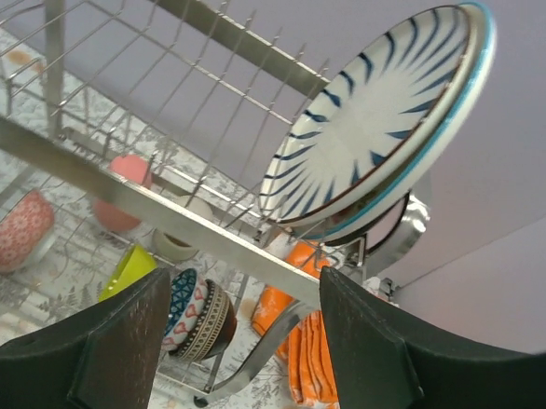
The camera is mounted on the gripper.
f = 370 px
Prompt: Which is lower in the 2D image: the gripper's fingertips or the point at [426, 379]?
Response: In the 2D image, the point at [426, 379] appears lower than the gripper's fingertips.

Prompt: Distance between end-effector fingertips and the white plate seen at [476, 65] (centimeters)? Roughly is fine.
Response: The gap is 17 cm.

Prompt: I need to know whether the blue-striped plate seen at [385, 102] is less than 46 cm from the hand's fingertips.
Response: yes

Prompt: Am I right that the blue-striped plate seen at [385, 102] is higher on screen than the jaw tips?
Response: Yes.

